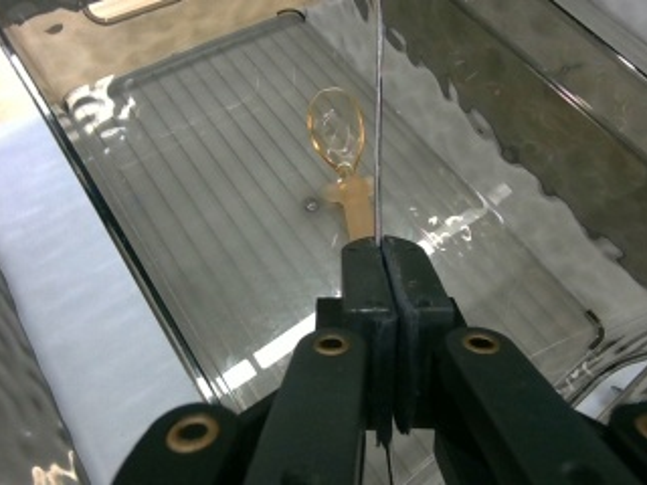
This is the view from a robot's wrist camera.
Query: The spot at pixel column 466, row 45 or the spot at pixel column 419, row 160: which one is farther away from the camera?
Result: spot at pixel column 419, row 160
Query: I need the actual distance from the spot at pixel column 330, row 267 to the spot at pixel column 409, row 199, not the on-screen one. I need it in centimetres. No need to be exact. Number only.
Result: 5
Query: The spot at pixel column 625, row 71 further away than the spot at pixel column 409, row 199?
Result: no
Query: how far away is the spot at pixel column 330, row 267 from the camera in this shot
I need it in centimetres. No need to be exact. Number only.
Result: 20
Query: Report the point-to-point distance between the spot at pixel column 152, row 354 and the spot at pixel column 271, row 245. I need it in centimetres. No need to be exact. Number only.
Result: 7
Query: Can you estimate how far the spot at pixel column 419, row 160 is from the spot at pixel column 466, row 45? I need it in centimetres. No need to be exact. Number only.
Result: 6
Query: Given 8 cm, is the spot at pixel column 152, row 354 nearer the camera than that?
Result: no
